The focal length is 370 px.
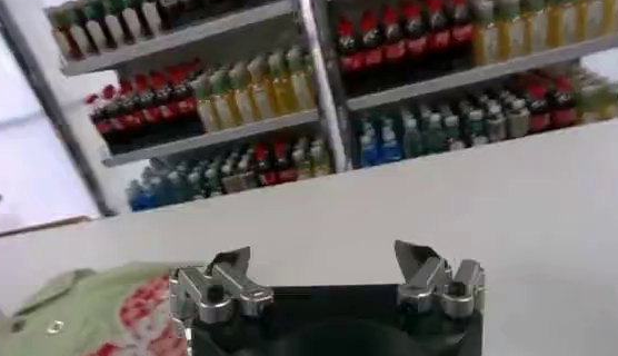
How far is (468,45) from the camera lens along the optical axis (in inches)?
46.52

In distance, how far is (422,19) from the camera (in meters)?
1.177

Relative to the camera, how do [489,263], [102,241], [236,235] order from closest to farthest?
[489,263] → [236,235] → [102,241]

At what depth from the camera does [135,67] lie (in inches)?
63.82

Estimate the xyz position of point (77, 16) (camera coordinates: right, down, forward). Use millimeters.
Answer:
(-817, -569, 1297)

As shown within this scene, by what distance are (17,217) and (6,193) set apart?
180mm

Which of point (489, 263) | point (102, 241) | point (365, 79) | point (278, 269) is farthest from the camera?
point (365, 79)

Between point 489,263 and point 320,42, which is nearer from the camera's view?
point 489,263

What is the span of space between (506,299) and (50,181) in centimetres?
264.8

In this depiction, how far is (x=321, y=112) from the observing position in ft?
3.914

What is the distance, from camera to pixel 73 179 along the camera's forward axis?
2.252 meters

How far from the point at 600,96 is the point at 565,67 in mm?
220

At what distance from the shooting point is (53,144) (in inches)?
85.20

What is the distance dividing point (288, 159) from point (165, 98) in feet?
1.648

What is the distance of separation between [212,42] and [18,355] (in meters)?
1.348

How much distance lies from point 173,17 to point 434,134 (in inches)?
38.68

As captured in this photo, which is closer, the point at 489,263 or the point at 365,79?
the point at 489,263

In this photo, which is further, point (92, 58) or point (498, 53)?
point (92, 58)

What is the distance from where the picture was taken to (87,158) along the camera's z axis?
219.5 cm

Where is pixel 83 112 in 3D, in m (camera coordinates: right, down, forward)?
(-1.268, -0.366, 2.081)

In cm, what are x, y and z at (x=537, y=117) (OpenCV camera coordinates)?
(76.2, -20.2, 120.3)

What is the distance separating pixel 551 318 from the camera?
0.907 ft

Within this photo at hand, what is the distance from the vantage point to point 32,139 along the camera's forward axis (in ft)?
7.118
